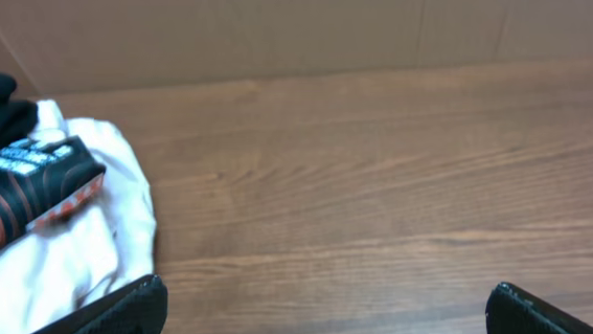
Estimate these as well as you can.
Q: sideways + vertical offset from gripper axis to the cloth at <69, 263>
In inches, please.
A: The alignment correction needed for the cloth at <69, 263> in the tool frame is 7.1 inches left and 3.4 inches down.
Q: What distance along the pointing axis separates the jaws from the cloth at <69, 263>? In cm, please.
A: In the pointing direction, the distance still to close between the jaws and the cloth at <69, 263> is 11.3 centimetres.
